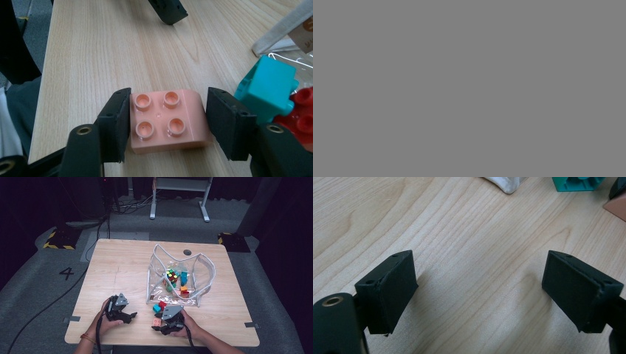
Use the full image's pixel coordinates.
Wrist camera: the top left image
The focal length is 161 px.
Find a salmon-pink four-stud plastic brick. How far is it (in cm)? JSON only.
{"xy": [168, 121], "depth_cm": 8.2}
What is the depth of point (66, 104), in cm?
11.5
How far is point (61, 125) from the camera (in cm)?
10.7
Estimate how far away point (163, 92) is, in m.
0.09
